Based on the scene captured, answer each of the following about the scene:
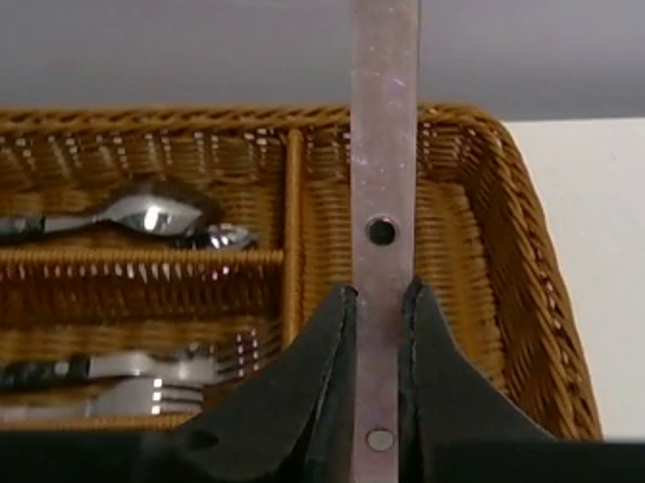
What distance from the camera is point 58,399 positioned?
38.5cm

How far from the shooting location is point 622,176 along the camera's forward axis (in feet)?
1.57

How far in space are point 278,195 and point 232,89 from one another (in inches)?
4.41

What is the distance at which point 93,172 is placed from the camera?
1.500 ft

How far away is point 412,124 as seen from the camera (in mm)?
131

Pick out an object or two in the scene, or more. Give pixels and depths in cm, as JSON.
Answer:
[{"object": "spoon", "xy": [137, 214], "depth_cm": 44.6}, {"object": "pink handle", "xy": [384, 93], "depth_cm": 13.3}, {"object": "fork", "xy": [89, 372], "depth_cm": 38.4}, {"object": "tray", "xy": [541, 305], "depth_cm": 35.2}]

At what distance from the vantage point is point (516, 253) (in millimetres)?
384

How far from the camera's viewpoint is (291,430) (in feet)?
0.26

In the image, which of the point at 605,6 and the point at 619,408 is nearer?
the point at 619,408

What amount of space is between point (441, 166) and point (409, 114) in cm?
32.7

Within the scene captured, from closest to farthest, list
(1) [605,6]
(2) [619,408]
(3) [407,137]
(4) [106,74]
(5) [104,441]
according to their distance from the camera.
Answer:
1. (5) [104,441]
2. (3) [407,137]
3. (2) [619,408]
4. (1) [605,6]
5. (4) [106,74]

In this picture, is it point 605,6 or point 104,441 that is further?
point 605,6

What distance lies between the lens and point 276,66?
51.9 cm

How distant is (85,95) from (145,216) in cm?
13.8

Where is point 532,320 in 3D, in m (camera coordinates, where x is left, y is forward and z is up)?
(-0.102, 0.358, -0.038)

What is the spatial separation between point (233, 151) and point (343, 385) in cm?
35.9

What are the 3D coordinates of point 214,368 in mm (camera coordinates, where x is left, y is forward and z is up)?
(53, 390, -63)

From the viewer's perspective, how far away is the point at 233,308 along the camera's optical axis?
15.96 inches
